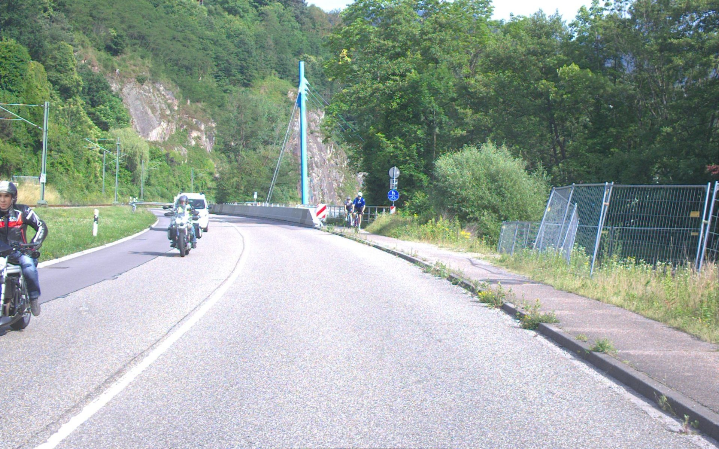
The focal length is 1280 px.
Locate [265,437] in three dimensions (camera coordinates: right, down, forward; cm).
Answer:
(-59, 139, 827)

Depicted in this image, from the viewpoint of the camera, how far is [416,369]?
461 inches

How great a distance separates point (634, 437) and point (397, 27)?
69012 millimetres

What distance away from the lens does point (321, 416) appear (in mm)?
9136

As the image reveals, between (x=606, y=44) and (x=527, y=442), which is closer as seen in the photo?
(x=527, y=442)

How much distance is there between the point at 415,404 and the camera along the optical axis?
31.8 feet

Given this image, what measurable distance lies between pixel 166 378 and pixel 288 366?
1342 millimetres

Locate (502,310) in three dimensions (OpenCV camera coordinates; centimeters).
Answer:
(204, 127, 1803)

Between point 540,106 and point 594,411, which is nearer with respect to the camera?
point 594,411

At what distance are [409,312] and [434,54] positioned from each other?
56.9 meters

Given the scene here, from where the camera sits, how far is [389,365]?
39.4ft

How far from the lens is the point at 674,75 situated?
57.1 m

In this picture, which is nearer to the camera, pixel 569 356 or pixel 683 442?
pixel 683 442

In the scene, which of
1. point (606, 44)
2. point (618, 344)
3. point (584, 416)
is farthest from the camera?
point (606, 44)

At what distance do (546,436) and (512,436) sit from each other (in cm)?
24

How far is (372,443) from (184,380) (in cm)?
311

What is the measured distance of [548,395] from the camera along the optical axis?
10238 millimetres

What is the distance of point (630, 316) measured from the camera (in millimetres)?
16255

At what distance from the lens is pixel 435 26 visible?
72.9 metres

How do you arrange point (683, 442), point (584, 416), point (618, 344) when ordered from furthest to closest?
point (618, 344)
point (584, 416)
point (683, 442)

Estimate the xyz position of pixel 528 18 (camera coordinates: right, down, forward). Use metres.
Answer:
(10.37, -12.08, 77.38)

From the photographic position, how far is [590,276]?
23.5 m

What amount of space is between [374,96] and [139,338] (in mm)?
62643
